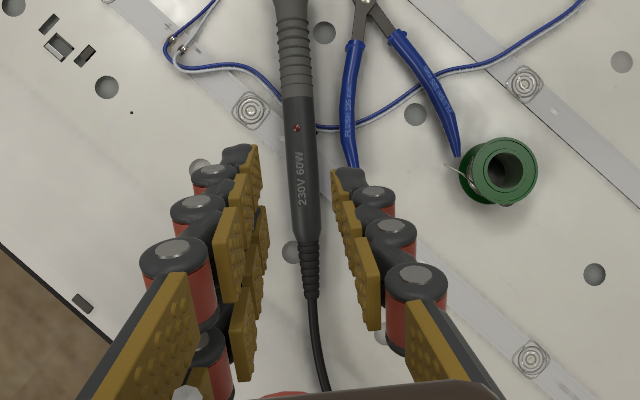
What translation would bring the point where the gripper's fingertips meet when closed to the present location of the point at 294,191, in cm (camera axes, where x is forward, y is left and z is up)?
(7.9, 0.6, 1.0)

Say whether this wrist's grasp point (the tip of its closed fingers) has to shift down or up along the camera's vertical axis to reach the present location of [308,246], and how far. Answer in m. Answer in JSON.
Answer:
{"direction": "down", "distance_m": 0.020}

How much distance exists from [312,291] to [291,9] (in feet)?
0.500

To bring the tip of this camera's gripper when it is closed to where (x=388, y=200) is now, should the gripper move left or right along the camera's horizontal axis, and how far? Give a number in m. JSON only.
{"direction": "right", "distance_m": 0.030}

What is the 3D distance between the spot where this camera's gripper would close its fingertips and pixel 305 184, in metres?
0.077

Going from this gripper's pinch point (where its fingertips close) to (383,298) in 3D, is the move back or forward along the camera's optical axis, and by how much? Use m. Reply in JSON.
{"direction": "back", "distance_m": 0.042}

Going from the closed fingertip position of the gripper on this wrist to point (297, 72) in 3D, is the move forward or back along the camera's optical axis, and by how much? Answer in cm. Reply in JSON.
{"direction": "forward", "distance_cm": 7.7}

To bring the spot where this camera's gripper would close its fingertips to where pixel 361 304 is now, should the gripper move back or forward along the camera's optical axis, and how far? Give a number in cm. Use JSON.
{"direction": "back", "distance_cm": 4.5}

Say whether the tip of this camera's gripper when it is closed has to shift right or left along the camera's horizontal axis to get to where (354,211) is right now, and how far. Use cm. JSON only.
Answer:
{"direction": "right", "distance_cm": 1.9}

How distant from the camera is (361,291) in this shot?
12.0 cm

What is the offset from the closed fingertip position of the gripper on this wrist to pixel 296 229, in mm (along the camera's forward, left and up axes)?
(80, 5, -11)

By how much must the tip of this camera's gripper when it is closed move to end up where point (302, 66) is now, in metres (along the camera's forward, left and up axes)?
(0.078, 0.002, 0.077)

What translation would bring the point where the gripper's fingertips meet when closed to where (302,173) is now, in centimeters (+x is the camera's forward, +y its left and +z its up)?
(7.6, 0.2, 1.9)

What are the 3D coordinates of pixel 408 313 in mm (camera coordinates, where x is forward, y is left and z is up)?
(101, -19, -25)

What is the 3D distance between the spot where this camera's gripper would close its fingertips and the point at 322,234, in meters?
0.098

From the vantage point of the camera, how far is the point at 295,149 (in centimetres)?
24.6

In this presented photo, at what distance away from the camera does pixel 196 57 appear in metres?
0.262

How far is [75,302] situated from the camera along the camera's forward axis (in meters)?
0.227
